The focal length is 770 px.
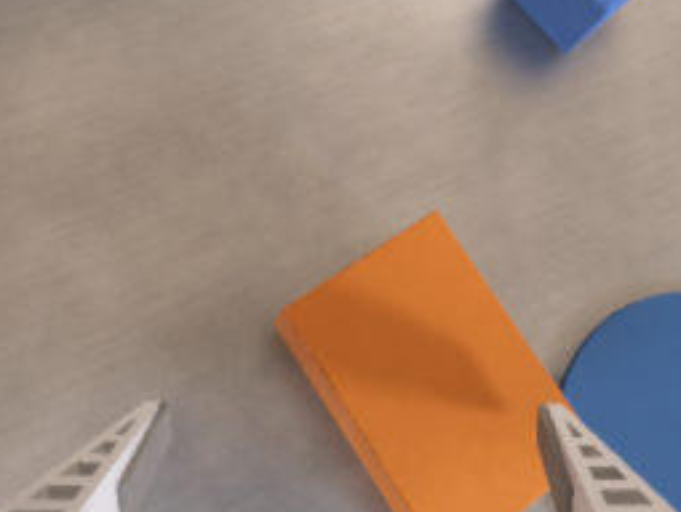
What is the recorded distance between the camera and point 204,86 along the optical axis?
0.220m

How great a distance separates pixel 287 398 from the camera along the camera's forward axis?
0.209 metres

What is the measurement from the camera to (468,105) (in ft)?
0.754

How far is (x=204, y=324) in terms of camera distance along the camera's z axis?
0.209 m

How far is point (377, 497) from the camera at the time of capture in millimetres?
207

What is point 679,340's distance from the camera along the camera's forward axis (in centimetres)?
22.2

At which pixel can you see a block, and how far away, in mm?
(428,388), 178 mm

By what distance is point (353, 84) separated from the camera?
0.742 feet
